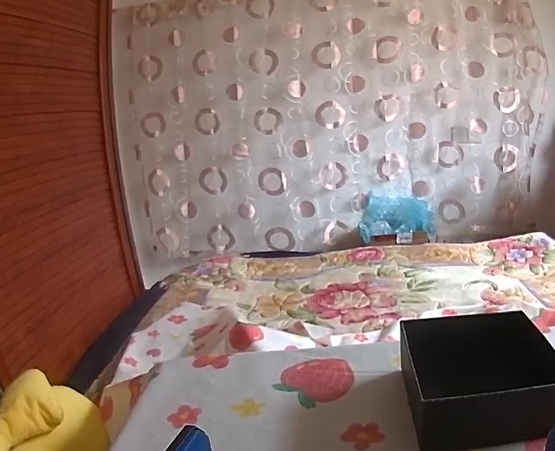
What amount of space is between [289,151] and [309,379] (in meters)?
1.859

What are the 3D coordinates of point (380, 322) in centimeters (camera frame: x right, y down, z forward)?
(26.6, 25.0, 103.8)

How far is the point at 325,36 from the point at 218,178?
36.43 inches

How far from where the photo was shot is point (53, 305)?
93.3 centimetres

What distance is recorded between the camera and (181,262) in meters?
2.383

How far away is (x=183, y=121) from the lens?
220.4cm

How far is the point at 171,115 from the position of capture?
7.229 feet

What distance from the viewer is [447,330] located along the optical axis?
36.6cm

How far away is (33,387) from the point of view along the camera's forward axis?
51.1 cm

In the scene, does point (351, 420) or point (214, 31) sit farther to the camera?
point (214, 31)

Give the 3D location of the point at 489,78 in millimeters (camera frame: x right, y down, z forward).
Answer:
(1060, -837, 1927)

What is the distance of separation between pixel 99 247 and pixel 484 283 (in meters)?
1.198

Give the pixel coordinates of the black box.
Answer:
(485, 385)

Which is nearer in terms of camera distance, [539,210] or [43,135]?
[43,135]

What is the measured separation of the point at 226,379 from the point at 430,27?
2101 mm

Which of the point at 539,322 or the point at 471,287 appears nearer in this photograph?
the point at 539,322

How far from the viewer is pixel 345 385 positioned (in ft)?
1.248

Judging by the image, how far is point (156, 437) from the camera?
0.347 meters
